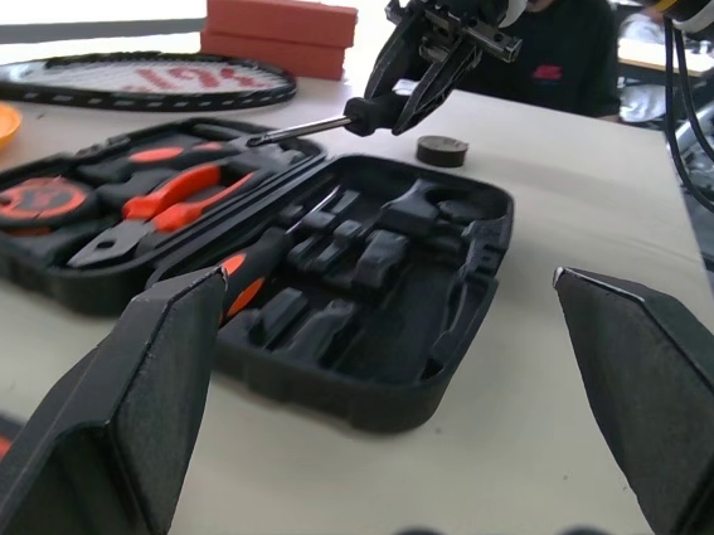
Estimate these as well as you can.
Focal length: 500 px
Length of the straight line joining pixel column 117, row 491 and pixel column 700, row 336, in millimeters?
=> about 81 millimeters
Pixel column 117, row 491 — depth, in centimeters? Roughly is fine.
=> about 6 centimeters
